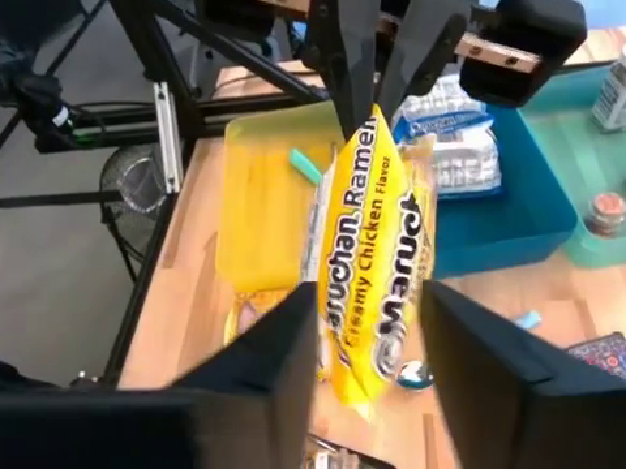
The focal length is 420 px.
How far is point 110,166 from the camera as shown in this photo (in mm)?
1230

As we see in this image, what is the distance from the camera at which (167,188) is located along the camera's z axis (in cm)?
62.7

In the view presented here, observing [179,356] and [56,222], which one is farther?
[56,222]

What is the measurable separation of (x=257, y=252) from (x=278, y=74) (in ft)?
0.810

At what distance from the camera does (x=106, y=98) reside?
2.392 metres

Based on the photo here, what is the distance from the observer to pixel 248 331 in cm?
7.8

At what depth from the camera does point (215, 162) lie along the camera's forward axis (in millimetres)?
646

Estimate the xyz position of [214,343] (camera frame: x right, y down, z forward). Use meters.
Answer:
(-0.107, 0.119, 0.471)

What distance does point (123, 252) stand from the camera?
1.487m

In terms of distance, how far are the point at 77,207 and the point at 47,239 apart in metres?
0.178

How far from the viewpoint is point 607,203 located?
40.8 centimetres

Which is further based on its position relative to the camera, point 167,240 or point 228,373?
point 167,240

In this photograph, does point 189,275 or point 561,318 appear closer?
point 561,318

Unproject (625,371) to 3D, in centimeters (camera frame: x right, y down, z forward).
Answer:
(25.7, 11.3, 33.2)

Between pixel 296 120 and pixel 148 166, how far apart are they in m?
0.789

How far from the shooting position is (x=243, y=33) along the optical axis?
0.226 m

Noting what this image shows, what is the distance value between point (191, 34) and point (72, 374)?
1311 millimetres
